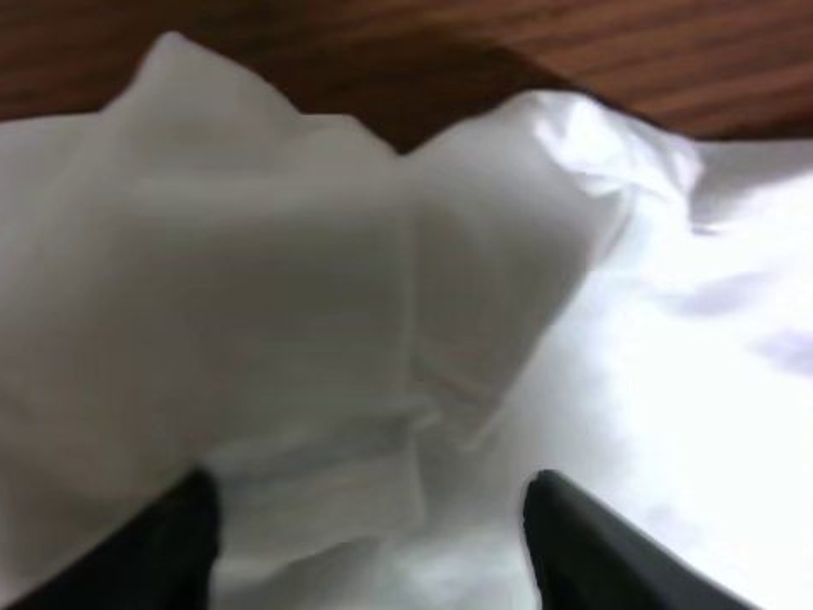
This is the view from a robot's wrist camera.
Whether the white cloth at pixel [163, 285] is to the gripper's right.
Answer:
no
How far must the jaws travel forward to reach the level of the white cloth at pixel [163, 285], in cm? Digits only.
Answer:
2.0
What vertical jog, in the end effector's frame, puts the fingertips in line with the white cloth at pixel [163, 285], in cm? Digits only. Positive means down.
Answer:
-3.2
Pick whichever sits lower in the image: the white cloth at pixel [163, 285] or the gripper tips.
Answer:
the gripper tips
